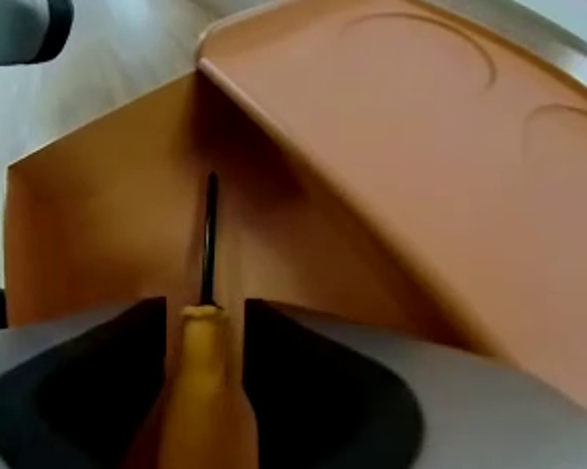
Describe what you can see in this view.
Your two dark gripper fingers are at the bottom, with a yellow-handled tool between them whose thin dark shaft points upward. Beyond it is an orange-brown, box-like object with a large, flat panel on the right that has faint curved marks. A pale surface shows behind it, and part of a grey and black object is at the top left corner.

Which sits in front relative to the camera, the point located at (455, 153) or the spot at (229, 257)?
The point located at (455, 153).

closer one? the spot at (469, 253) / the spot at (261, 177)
The spot at (469, 253).

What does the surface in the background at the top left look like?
A pale, greyish surface

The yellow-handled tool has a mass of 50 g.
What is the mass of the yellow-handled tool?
The yellow-handled tool has a mass of 50 g.

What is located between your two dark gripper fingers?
A tool with a yellow handle

